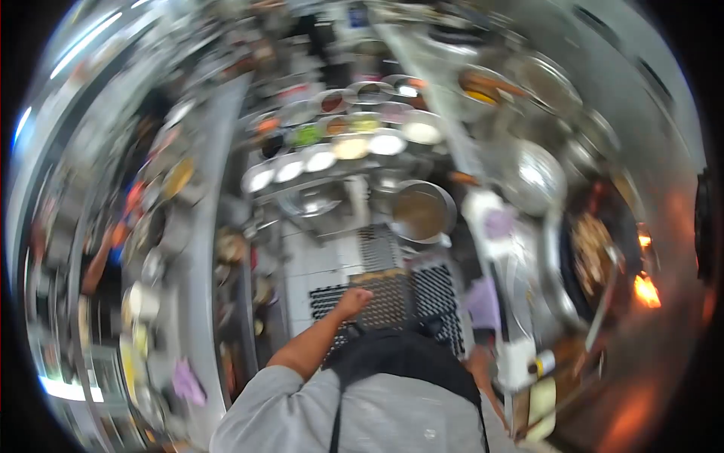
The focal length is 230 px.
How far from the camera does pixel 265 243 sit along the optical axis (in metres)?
1.26

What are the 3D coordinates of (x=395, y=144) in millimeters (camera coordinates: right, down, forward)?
(118, -287, 766)

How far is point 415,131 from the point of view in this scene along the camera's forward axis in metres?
0.73

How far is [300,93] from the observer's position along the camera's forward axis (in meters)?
1.83

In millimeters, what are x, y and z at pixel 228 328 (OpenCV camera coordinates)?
(-635, 486, 898)

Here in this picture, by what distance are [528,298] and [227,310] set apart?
1.18m

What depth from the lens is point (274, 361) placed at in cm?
39.0

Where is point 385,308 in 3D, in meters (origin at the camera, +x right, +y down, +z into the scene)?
(0.141, 0.484, 1.310)

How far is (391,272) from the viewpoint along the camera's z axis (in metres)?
1.36

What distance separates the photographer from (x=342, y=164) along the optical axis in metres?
0.80

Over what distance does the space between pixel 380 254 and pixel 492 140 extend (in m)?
0.92

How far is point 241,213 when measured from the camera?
3.311 feet

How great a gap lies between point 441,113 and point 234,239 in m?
0.99

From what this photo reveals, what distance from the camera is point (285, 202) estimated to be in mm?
1147

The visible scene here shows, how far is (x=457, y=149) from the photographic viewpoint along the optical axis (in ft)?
2.41
